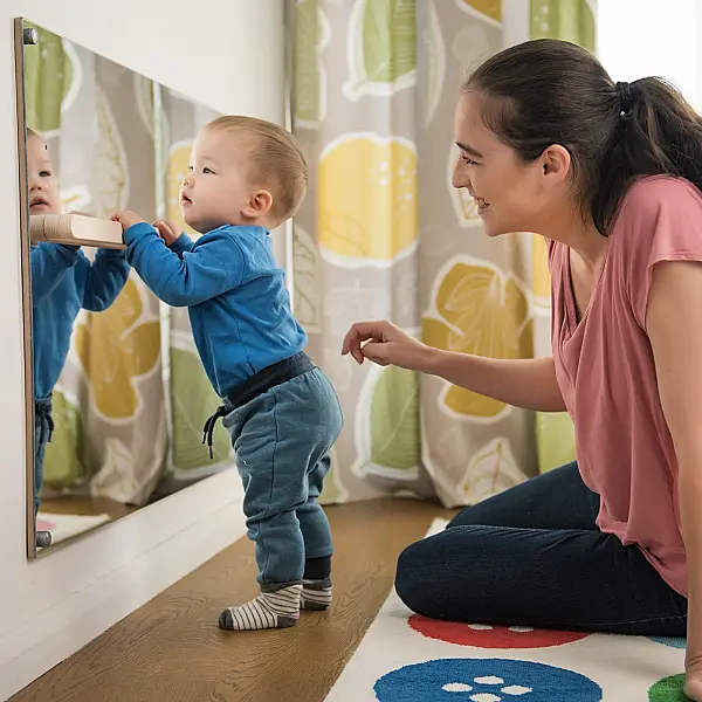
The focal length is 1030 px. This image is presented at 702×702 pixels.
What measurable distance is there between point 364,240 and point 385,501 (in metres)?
0.68

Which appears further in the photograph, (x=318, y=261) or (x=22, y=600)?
(x=318, y=261)

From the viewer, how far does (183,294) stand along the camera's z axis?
1559mm

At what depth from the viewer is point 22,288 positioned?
1422 millimetres

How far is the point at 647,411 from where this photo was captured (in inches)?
53.8

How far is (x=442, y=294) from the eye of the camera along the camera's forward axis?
8.68 feet

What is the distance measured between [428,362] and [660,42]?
1349 mm

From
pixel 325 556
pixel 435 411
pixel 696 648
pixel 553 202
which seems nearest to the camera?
pixel 696 648

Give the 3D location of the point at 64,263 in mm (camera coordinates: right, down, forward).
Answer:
(-429, -131, 1549)

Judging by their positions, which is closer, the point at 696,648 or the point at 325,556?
the point at 696,648

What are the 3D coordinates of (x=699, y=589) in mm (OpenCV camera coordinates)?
(407, 279, 1209)

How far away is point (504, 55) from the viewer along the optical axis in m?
1.39

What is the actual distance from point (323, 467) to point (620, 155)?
28.8 inches

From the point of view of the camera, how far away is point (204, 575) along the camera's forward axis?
1.99m

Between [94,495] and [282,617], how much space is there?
36 cm

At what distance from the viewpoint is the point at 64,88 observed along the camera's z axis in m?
1.56

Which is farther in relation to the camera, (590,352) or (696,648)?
(590,352)

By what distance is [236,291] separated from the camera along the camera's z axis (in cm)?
165

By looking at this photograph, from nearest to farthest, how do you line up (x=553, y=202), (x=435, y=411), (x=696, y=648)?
(x=696, y=648), (x=553, y=202), (x=435, y=411)

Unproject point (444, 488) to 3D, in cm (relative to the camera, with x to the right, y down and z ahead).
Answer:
(24, 35, 263)

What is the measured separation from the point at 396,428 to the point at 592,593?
1.24 meters

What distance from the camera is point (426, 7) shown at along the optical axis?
2.63 metres

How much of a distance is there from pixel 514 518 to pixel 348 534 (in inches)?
23.8
